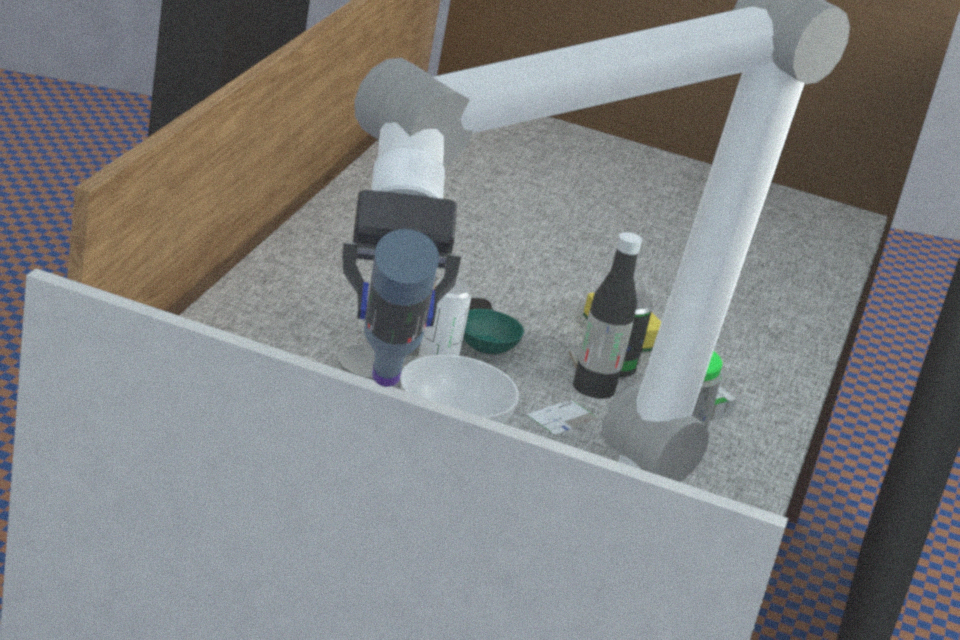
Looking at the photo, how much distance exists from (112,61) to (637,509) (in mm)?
3177

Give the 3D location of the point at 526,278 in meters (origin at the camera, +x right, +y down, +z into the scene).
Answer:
(0.070, -0.063, 2.795)

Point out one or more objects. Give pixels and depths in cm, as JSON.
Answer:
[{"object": "bowl", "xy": [462, 385], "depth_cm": 243.0}]

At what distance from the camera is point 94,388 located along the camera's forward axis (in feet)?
6.848

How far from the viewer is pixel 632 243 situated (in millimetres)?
2421

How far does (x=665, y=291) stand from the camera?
2843mm

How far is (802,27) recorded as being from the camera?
1.966 meters

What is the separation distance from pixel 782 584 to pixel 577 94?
1652 millimetres

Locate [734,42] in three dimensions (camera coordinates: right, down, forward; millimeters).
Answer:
(272, -297, 1982)

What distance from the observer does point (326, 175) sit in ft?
10.033

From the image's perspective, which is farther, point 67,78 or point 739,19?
point 67,78

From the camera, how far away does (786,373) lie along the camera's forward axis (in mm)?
2679

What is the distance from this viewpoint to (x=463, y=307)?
242.7 cm

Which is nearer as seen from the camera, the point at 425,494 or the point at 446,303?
the point at 425,494

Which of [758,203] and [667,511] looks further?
[758,203]

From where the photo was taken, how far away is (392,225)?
6.074ft

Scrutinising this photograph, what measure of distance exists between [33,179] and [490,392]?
7.100 feet

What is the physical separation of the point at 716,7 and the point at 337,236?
2.797ft
